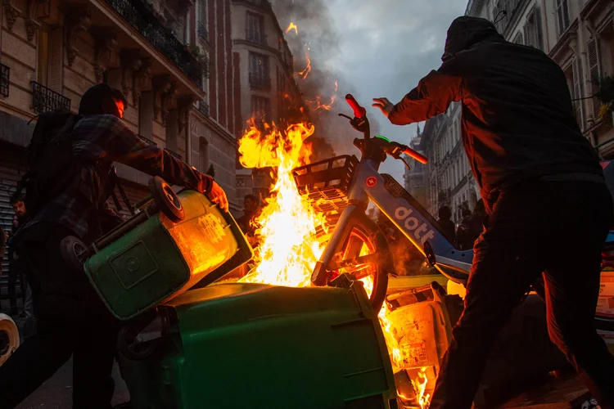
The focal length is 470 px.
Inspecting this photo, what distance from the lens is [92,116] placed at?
239cm

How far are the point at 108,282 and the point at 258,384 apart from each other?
772 millimetres

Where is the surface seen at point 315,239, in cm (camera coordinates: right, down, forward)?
(7, 30, 405)

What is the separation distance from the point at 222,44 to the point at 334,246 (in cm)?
2360

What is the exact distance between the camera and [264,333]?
76.2 inches

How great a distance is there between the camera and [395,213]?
11.2ft

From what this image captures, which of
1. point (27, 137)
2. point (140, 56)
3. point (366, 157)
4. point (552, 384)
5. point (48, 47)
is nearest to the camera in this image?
point (552, 384)

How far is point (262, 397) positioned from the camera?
185 centimetres

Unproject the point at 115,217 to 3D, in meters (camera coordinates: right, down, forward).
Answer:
(-1.12, 0.08, 2.78)

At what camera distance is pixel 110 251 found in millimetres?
2049

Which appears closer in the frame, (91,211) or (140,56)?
(91,211)

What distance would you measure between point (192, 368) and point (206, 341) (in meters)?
0.11

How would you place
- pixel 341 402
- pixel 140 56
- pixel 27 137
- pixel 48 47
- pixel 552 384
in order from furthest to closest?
pixel 140 56, pixel 48 47, pixel 27 137, pixel 552 384, pixel 341 402

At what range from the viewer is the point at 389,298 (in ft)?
10.5

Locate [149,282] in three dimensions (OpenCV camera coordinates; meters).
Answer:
(-0.67, 0.33, 2.00)

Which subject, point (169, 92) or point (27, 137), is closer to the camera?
point (27, 137)

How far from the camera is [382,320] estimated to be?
3.23 meters

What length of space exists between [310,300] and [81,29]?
511 inches

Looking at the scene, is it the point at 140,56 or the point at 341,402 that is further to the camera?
the point at 140,56

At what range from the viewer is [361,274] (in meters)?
3.52

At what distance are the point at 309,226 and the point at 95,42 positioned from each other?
12.3 meters

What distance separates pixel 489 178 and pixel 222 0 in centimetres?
2564

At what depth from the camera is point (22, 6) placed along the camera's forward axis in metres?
10.8
